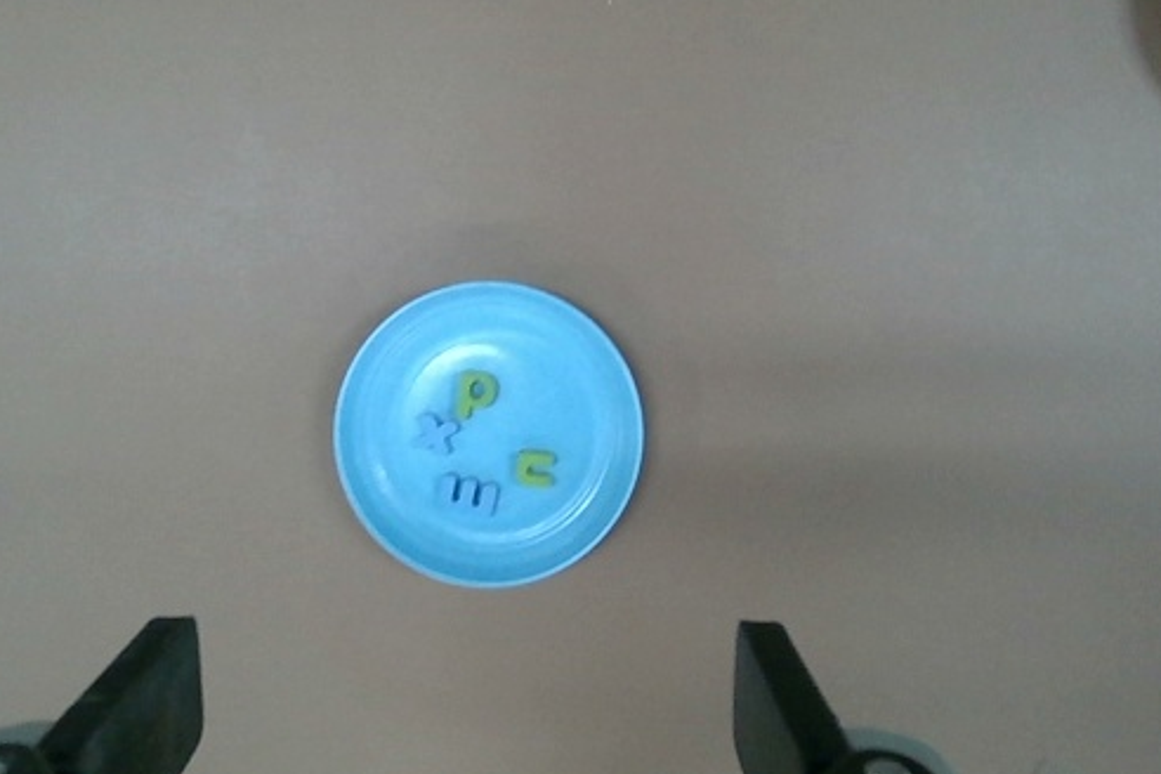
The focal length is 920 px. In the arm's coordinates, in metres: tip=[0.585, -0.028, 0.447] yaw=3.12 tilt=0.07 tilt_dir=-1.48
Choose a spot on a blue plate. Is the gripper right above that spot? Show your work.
Blue plate: pixel (487, 423)
Spot straight below the gripper: (515, 407)
Error right in the image ≈ -0.019 m
Error up in the image ≈ -0.010 m
Image right, in the arm's axes = (cos(yaw), sin(yaw)) = (cos(3.12), sin(3.12)) = (-1.000, 0.022)
Image up, in the arm's axes = (-sin(yaw), cos(yaw)) = (-0.022, -1.000)
Move = error right × image right + error up × image up = -0.019 × (-1.000, 0.022) + (-0.010) × (-0.022, -1.000) = (0.019, 0.010) m
Target = tip + move = (0.585, -0.028) + (0.019, 0.010) = (0.604, -0.018) m
Distance to move = √(0.019² + 0.010²) = 0.021 m
Lined up (within 0.02 m)? 0.021 ≥ 0.02, so no
